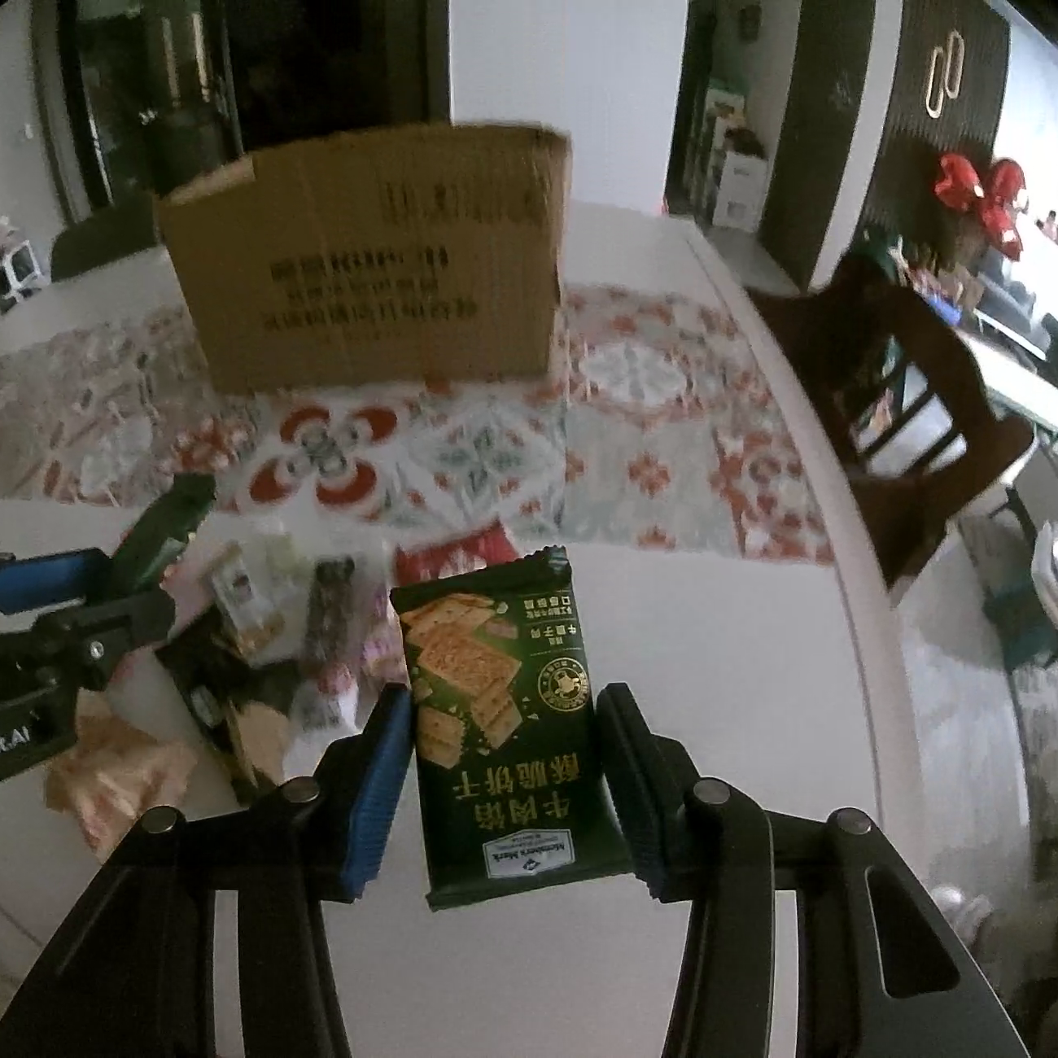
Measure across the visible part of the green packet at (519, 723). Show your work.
True size ≈ 4.0 cm
Edges: (415, 744), (593, 709)
Apparent size = √((593 − 415)² + (744 − 709)²) = 181 px
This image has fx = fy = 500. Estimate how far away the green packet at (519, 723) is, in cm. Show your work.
Depth = focal length × true size ÷ apparent size = 500 × 4.0 ÷ 181 = 11.0 cm
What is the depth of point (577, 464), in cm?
26.1
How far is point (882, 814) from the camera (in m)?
0.153
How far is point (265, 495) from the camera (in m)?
0.248
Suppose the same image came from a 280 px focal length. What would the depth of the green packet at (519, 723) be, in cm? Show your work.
Depth = focal length × true size ÷ apparent size = 280 × 4.0 ÷ 181 = 6.2 cm
